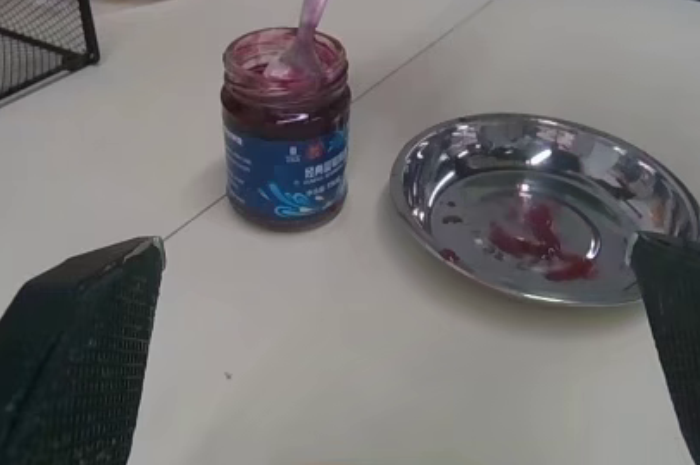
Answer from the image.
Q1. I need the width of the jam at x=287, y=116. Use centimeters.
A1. It measures about 5.4 centimeters.

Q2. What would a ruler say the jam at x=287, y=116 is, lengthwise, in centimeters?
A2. Estimated 9.2 centimeters.

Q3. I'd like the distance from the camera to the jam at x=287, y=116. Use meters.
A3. Around 0.288 meters.

